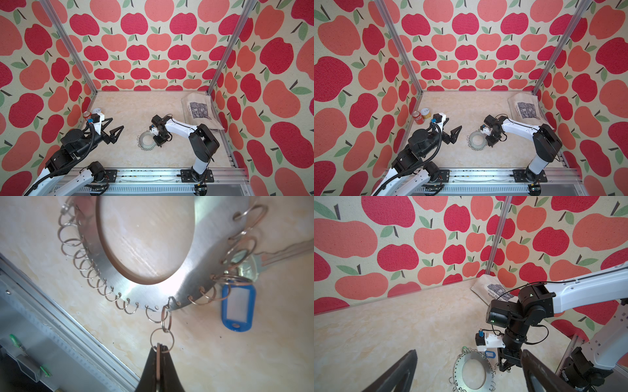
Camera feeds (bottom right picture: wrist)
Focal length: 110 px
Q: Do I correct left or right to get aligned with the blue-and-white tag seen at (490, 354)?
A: From what I can see, right.
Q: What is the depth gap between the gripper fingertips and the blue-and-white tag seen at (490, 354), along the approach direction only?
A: 23.5 cm.
